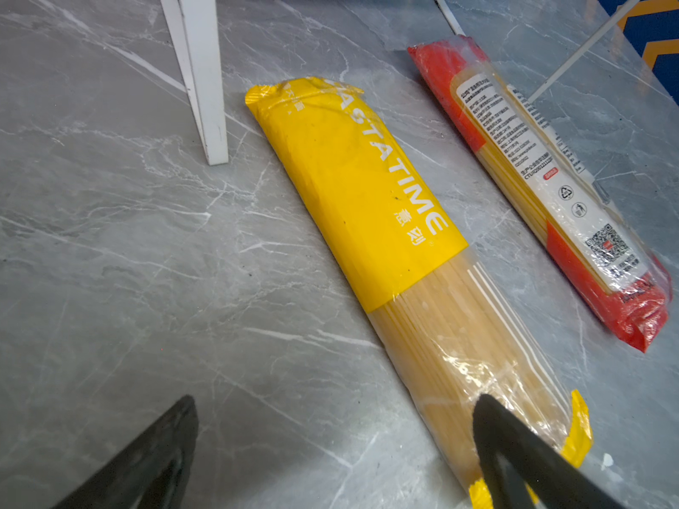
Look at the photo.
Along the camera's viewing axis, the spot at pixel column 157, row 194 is 0.17 metres out.
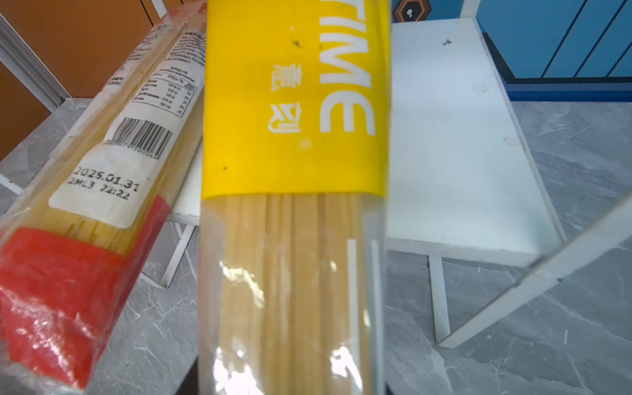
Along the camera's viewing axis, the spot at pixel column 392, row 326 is 0.26 metres out.
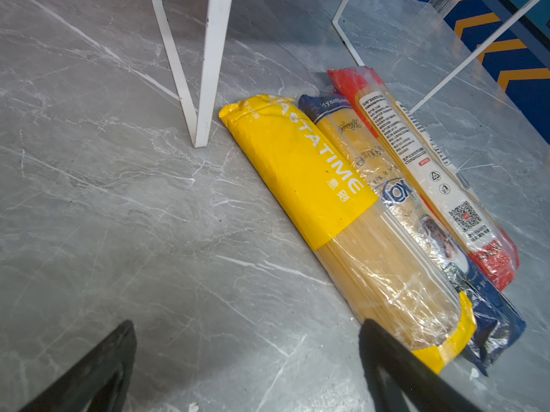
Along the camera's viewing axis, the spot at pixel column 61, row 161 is 0.16 metres out.
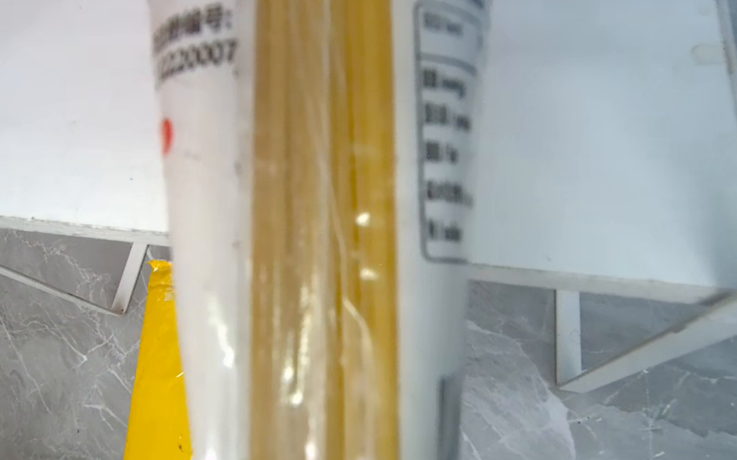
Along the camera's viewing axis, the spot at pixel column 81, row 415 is 0.28 metres out.
